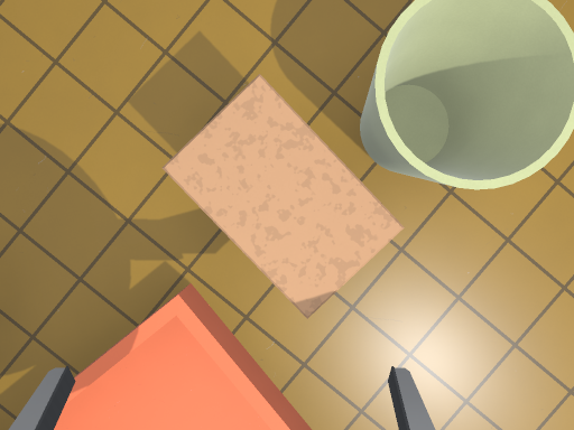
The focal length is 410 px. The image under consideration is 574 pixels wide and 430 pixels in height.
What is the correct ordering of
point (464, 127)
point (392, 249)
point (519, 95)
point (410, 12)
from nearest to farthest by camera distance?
point (410, 12) → point (519, 95) → point (464, 127) → point (392, 249)

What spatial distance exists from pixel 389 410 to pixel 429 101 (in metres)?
0.162

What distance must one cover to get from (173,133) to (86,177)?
5.0 centimetres

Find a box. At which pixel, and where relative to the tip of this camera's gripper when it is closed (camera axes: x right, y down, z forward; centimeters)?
(283, 196), offset (1.4, -5.1, 2.5)

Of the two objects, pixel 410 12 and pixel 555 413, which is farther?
pixel 555 413

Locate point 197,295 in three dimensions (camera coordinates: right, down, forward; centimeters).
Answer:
(-4.6, 4.1, 20.8)

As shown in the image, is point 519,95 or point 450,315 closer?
point 519,95

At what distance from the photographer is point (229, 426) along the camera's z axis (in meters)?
0.212

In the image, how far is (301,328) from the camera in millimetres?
213

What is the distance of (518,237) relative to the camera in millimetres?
212

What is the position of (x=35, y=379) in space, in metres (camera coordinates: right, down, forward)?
(-0.132, 0.086, 0.213)

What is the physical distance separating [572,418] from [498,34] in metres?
0.201

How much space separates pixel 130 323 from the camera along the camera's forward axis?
0.212 m

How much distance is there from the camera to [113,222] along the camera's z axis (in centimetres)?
21.0

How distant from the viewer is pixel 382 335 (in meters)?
0.214

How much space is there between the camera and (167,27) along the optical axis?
20.6cm

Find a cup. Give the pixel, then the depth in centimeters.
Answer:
[471, 92], 18.2 centimeters

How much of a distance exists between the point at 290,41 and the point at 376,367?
17.5cm

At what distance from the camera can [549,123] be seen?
13.8 centimetres
